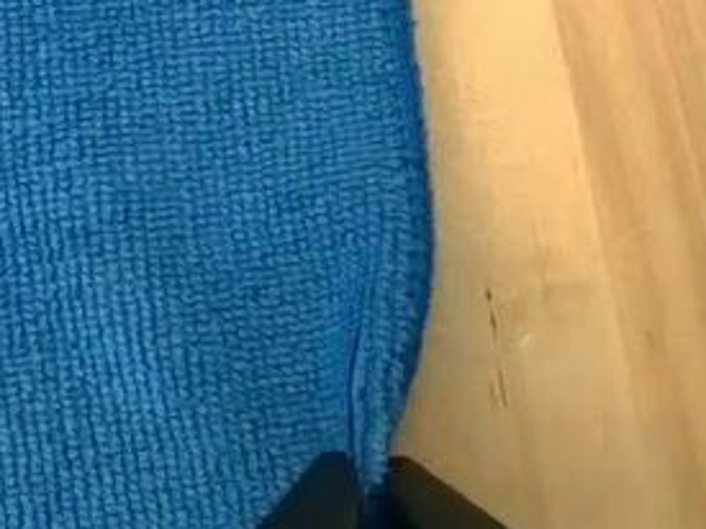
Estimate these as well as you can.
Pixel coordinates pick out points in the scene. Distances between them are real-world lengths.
dist point (170, 276) to point (224, 80)? No need to be exact. Answer in a sentence.
Answer: The actual distance between point (170, 276) and point (224, 80) is close to 0.03 m.
camera to point (88, 96) distance pls
No need to be exact. Answer in a sentence.
Answer: The distance between the lens and point (88, 96) is 0.12 m.
Tell me the distance from the viewpoint to point (427, 21). No need to be exact. Answer in a sentence.
Answer: Along the camera's viewing axis, point (427, 21) is 0.12 m out.
Quick one: depth of point (301, 466)? No need to be exact. Answer in a sentence.
Answer: Measured from the camera, point (301, 466) is 0.11 m away.
Tell me the distance between the camera and point (170, 276). No need to be exact. Answer in a sentence.
Answer: Along the camera's viewing axis, point (170, 276) is 0.11 m out.
